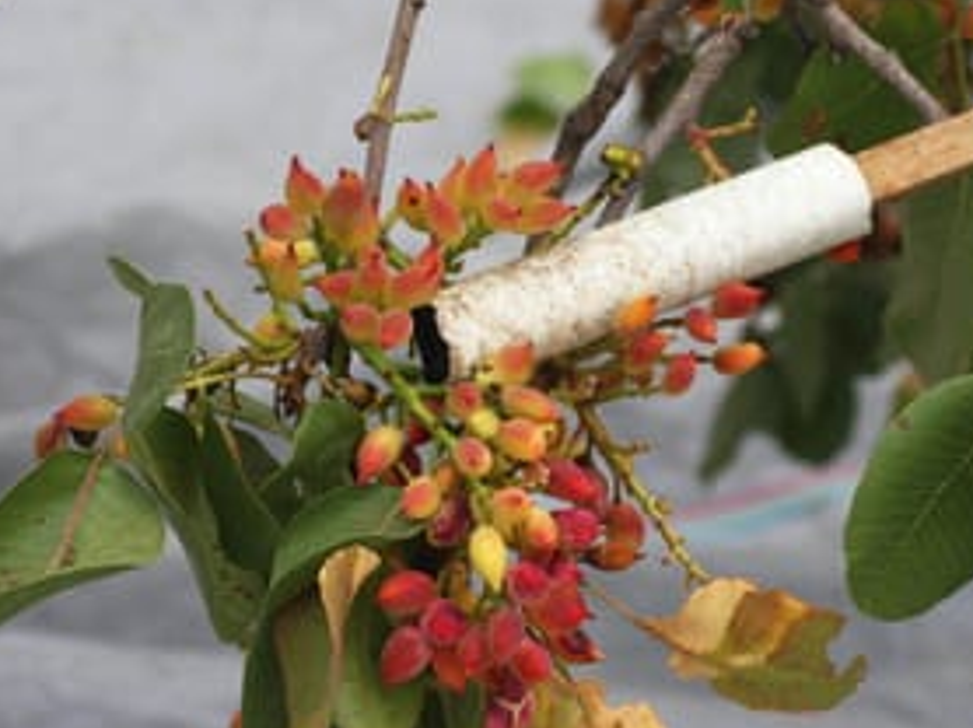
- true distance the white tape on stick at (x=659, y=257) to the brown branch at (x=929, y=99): 0.18 m.
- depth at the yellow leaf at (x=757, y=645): 1.22 m.
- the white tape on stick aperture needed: 0.03 m.
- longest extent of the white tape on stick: 0.14 m.
